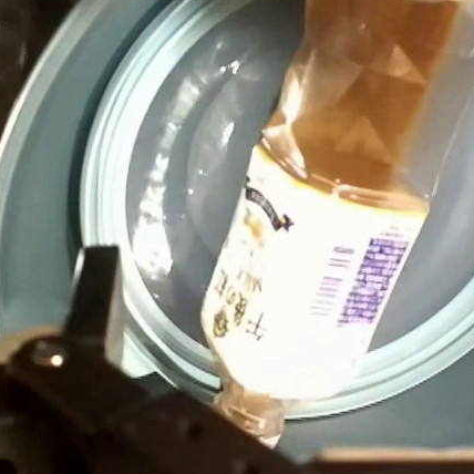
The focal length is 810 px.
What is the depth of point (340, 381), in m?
0.326
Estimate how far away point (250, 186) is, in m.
0.292
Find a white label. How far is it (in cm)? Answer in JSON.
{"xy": [317, 248], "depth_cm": 29.3}
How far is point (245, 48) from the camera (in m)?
0.330
